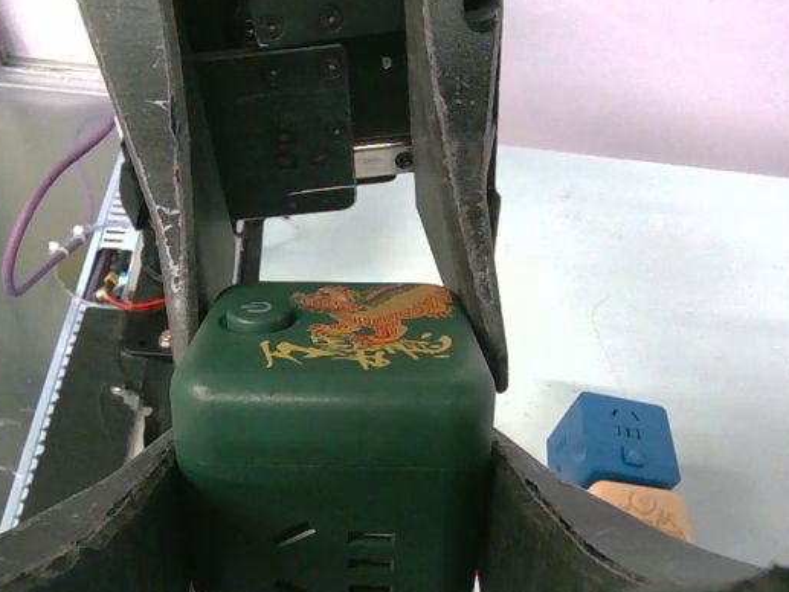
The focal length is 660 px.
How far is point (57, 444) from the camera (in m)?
0.448
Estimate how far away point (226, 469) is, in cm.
11.3
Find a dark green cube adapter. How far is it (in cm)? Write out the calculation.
Position in the image: (333, 388)
Edges: (177, 455), (489, 461)
Apparent size = sqrt((489 - 177)^2 + (461 - 455)^2) = 312 px
Real size ≈ 5.4 cm
Depth = focal length * real size / apparent size = 660 * 5.4 / 312 = 11.4 cm
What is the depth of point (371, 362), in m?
0.113
